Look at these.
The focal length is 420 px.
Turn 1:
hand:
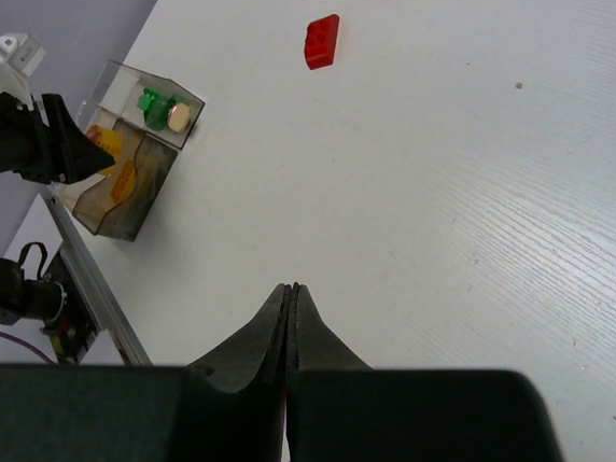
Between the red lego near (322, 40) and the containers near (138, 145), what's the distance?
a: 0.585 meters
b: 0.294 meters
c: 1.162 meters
b
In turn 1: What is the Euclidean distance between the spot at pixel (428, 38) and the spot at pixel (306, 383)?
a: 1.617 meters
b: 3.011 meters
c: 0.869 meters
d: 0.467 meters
d
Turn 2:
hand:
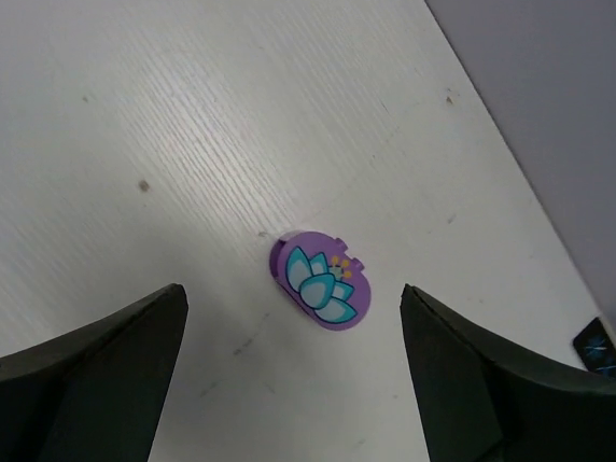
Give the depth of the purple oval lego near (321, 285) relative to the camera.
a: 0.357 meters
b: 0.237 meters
b
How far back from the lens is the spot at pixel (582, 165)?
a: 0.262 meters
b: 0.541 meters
a
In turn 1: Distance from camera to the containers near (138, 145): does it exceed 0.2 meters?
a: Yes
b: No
a
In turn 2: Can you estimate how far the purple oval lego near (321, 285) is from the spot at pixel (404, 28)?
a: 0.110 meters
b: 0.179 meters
b
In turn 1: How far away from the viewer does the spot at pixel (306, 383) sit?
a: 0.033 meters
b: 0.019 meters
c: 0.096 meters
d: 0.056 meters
a
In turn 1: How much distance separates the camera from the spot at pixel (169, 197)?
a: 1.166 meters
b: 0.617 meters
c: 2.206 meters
b
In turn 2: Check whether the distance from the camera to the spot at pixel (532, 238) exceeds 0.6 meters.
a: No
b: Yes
a
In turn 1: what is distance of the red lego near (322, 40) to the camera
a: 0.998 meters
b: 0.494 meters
b
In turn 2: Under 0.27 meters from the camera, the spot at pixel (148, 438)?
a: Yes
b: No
a
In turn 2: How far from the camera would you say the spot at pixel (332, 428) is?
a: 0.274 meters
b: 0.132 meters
a
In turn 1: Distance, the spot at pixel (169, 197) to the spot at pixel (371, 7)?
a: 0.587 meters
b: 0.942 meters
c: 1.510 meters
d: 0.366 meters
d
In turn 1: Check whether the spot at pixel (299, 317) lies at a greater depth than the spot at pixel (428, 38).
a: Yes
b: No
b
